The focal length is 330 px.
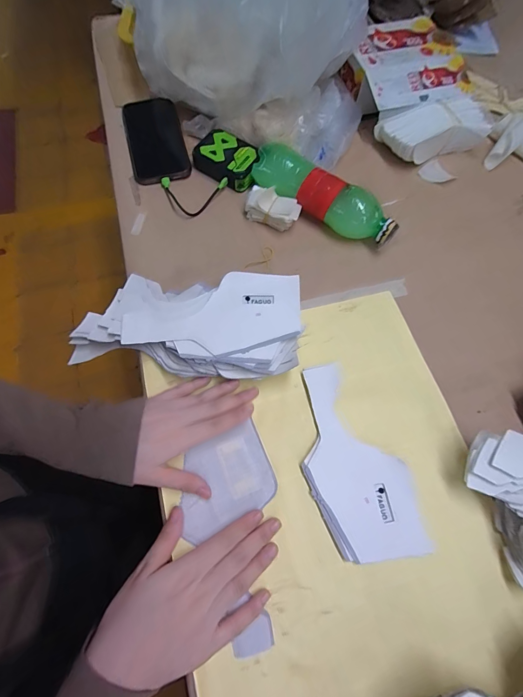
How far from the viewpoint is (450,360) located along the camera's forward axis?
392 millimetres

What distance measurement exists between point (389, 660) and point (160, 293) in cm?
40.6

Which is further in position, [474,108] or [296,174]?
[474,108]

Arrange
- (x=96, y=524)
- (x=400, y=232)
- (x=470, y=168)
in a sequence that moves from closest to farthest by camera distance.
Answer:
(x=96, y=524) < (x=400, y=232) < (x=470, y=168)

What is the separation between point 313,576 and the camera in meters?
0.307

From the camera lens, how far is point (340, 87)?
0.482 metres

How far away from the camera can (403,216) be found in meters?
0.461

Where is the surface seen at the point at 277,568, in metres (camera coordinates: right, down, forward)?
(0.014, 0.202, 0.308)

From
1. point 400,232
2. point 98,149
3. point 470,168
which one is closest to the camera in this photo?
point 400,232

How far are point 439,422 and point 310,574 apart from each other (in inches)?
7.93

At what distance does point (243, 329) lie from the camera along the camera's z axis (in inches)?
13.73

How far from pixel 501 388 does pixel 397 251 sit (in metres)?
0.204

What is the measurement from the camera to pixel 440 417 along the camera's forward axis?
1.201 feet

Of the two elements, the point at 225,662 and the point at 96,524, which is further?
the point at 96,524

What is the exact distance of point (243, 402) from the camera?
0.339m

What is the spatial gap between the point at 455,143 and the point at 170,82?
1.395ft

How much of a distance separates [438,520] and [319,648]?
0.155m

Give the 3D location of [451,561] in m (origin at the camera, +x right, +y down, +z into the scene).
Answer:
(0.174, 0.196, 0.312)

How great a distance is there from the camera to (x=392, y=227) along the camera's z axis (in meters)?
0.410

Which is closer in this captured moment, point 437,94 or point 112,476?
point 112,476

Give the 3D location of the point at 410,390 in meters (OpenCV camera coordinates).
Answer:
(0.165, 0.047, 0.373)

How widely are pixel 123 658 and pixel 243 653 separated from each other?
0.323 feet

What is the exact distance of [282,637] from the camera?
29.1 centimetres
